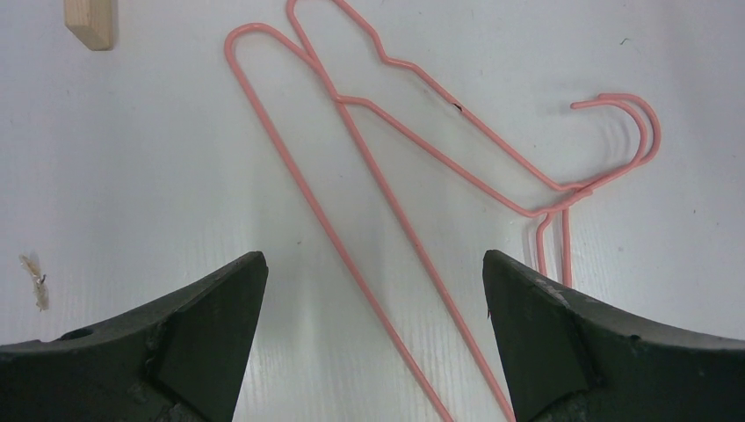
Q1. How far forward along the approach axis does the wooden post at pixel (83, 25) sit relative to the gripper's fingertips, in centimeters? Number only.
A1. 12.7

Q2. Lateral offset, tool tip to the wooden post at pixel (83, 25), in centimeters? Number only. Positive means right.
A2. -15.6

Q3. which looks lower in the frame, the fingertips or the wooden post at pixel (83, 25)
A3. the fingertips

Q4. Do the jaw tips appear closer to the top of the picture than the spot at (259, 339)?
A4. yes

